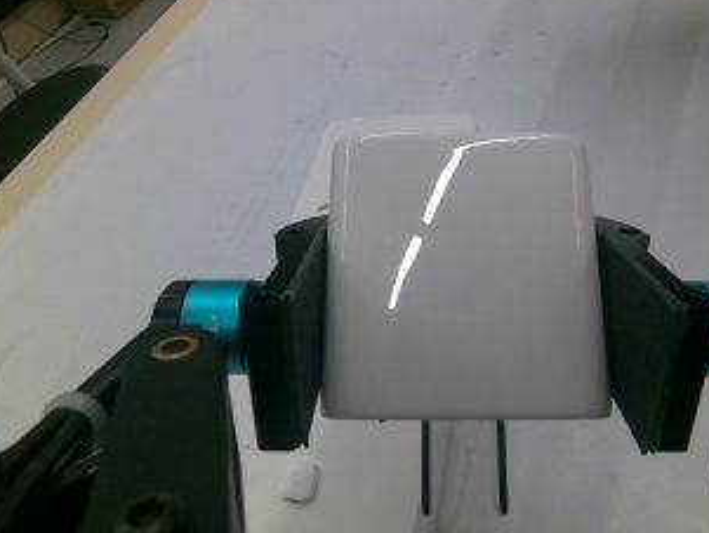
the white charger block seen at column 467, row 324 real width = 4.9 centimetres
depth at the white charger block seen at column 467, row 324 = 9.1 centimetres
